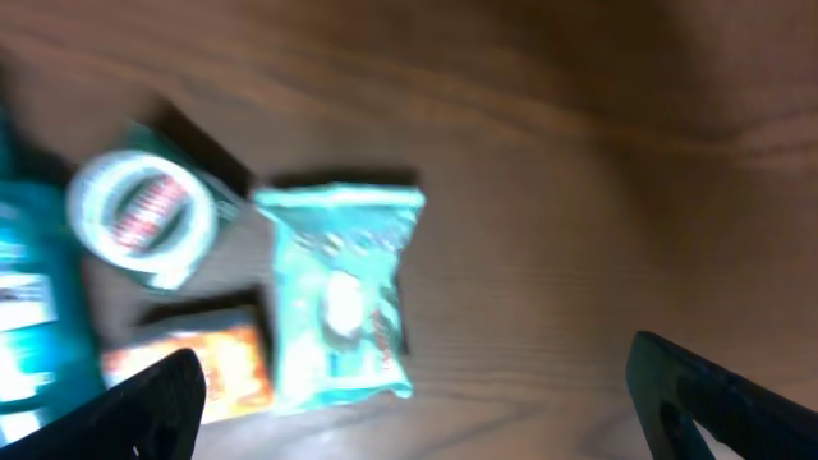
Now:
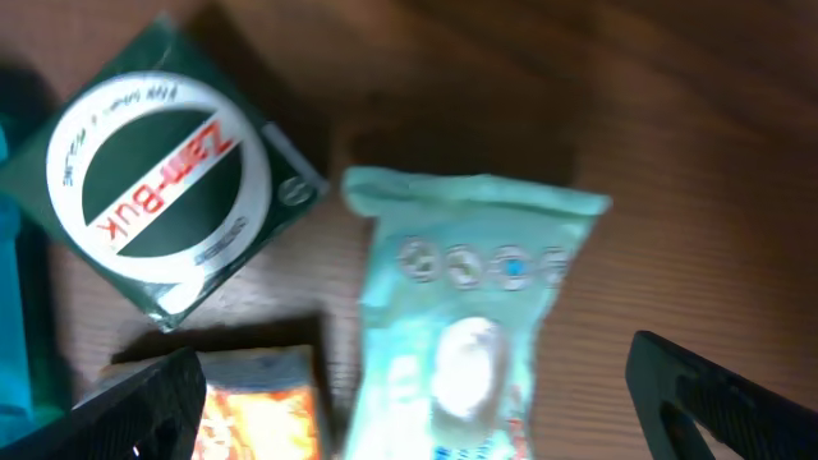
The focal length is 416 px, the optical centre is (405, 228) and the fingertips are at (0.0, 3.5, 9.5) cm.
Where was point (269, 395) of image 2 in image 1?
[226, 332]
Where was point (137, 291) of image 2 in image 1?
[143, 278]
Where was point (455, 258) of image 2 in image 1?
[327, 240]
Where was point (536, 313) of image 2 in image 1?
[385, 268]
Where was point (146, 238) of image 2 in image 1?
[143, 247]
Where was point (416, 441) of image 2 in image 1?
[317, 352]
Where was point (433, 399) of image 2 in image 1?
[325, 325]
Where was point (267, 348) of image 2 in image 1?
[226, 308]
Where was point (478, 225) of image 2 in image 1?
[341, 218]
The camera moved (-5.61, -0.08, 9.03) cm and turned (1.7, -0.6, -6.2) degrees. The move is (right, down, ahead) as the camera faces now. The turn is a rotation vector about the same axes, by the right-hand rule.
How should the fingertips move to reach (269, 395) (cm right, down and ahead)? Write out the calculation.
Same point in image 1: (226, 332)
Lens distortion: small
Without the rotation = (226, 332) rotated by (-1.7, 0.6, 6.2) degrees = (219, 325)
Disparity in y = 325 - 395 = -70 px
Pixels from centre = 325 - 228 = 97 px
Depth = (focal length * move down - pixels from centre * move ahead) / disparity = (416 * (-0.08) - 97 * 9.03) / (-70) = (-33.28 - 875.91) / (-70) = -909.19 / (-70) = 13.0 cm
Right of the camera = (x - centre x) * depth / focal length = (269 - 405) * 13.0 / 416 = -4.2 cm
Down from the camera = (y - centre y) * depth / focal length = (395 - 228) * 13.0 / 416 = 5.2 cm
From the fingertips = (right, down, depth) - fingertips = (-4.2, 5.2, 13.0) - (0.0, 3.5, 9.5) = (-4.2, 1.7, 3.5) cm
Between the fingers? no
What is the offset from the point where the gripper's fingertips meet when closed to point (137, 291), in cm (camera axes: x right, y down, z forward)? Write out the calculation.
Same point in image 1: (143, 278)
Lens distortion: small
Without the rotation = (143, 278) rotated by (-1.7, 0.6, 6.2) degrees = (144, 262)
Disparity in y = 262 - 291 = -29 px
Pixels from centre = 262 - 228 = 34 px
Depth = (focal length * move down - pixels from centre * move ahead) / disparity = (416 * (-0.08) - 34 * 9.03) / (-29) = (-33.28 - 307.02) / (-29) = -340.3 / (-29) = 11.7 cm
Right of the camera = (x - centre x) * depth / focal length = (137 - 405) * 11.7 / 416 = -7.5 cm
Down from the camera = (y - centre y) * depth / focal length = (291 - 228) * 11.7 / 416 = 1.8 cm
From the fingertips = (right, down, depth) - fingertips = (-7.5, 1.8, 11.7) - (0.0, 3.5, 9.5) = (-7.5, -1.7, 2.2) cm
Between the fingers? no
